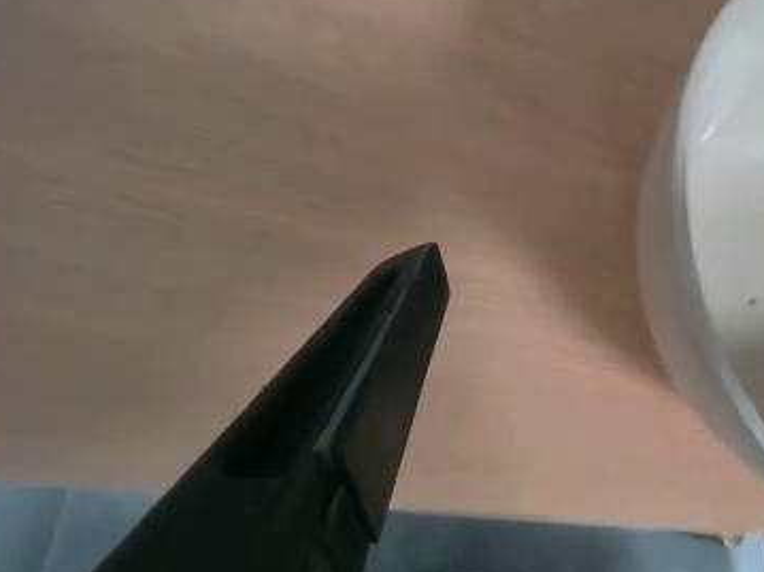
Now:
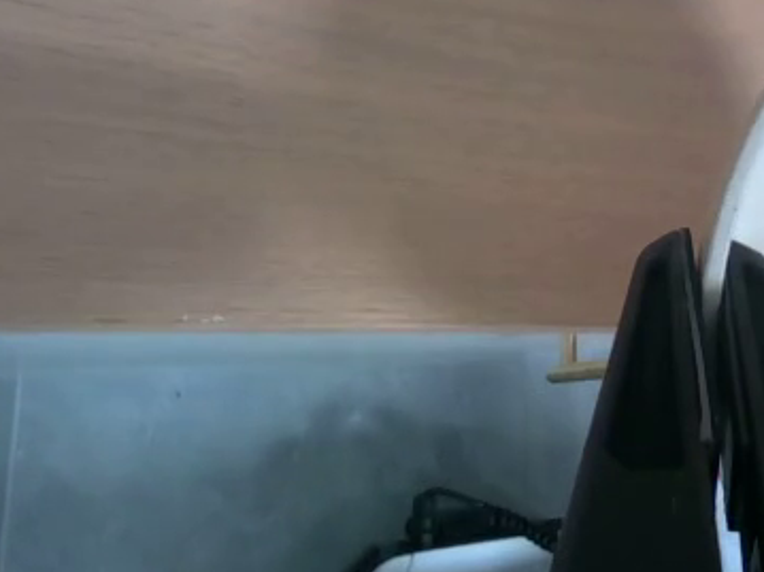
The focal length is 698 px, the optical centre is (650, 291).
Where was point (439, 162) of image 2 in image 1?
[530, 345]
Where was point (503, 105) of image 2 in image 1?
[601, 290]
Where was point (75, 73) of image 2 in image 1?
[206, 239]
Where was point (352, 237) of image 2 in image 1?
[434, 418]
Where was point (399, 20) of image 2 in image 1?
[513, 200]
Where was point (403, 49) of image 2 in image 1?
[512, 230]
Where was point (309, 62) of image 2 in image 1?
[422, 239]
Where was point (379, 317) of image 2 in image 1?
[447, 504]
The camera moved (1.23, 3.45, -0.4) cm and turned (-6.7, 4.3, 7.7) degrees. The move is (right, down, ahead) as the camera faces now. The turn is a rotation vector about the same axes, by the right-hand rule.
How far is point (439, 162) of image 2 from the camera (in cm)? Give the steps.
Same point in image 1: (530, 345)
Lens distortion: small
Without the rotation = (530, 345) rotated by (6.7, -4.3, -7.7) degrees = (479, 283)
Parallax in y = 283 - 162 = 121 px
Pixels from centre = 283 - 291 = -8 px
Depth = (focal length · move down - pixels from centre · move ahead) / parallax = (698 · 3.45 - (-8) · (-0.4)) / 121 = (2408.1 - 3.2) / 121 = 2404.9 / 121 = 19.9 cm
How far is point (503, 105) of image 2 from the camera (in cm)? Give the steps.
Same point in image 1: (601, 290)
Lens distortion: small
Without the rotation = (601, 290) rotated by (6.7, -4.3, -7.7) degrees = (542, 218)
Parallax in y = 218 - 105 = 113 px
Pixels from centre = 218 - 291 = -73 px
Depth = (focal length · move down - pixels from centre · move ahead) / parallax = (698 · 3.45 - (-73) · (-0.4)) / 113 = (2408.1 - 29.2) / 113 = 2378.9 / 113 = 21.1 cm
